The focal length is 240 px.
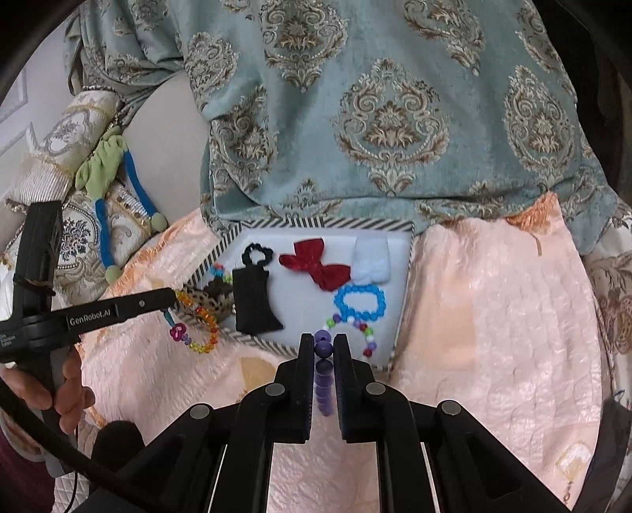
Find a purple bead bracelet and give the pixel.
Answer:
(324, 349)

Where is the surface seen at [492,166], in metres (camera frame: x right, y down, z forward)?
(0.290, -0.190, 0.295)

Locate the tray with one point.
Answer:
(407, 257)

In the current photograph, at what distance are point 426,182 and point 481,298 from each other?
0.737 feet

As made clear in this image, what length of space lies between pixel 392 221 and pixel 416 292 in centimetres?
13.0

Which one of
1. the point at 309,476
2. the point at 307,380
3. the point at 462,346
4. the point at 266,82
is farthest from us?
the point at 266,82

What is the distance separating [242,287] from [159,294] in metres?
0.137

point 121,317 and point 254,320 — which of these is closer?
point 121,317

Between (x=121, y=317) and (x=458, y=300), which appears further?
(x=458, y=300)

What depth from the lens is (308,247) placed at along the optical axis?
36.1cm

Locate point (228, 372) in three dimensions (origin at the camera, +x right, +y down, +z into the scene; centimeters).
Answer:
(-10.9, 11.2, 26.8)

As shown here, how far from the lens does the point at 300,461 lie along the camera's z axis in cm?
17.5

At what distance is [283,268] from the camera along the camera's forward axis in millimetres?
378

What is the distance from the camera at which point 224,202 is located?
524 mm

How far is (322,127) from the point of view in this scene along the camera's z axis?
1.297 feet

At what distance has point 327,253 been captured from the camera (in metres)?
0.376

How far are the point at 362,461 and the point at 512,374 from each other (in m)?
0.169

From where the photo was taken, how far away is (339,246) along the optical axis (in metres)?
0.381

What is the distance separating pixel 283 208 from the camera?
48.4 centimetres
